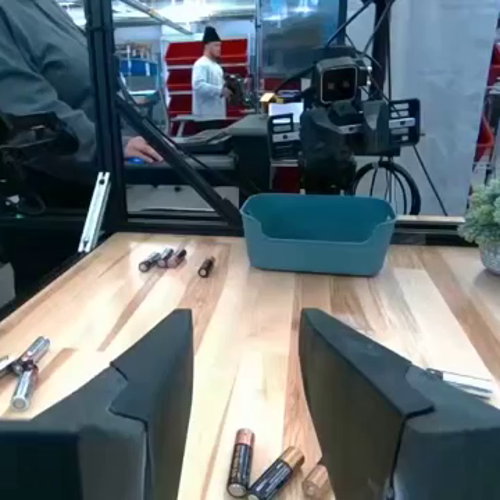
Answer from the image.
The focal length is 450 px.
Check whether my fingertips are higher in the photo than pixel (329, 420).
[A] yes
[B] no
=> [A] yes
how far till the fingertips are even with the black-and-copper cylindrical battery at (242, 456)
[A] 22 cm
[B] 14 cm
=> [B] 14 cm
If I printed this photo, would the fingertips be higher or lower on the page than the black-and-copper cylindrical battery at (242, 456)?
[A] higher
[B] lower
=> [A] higher
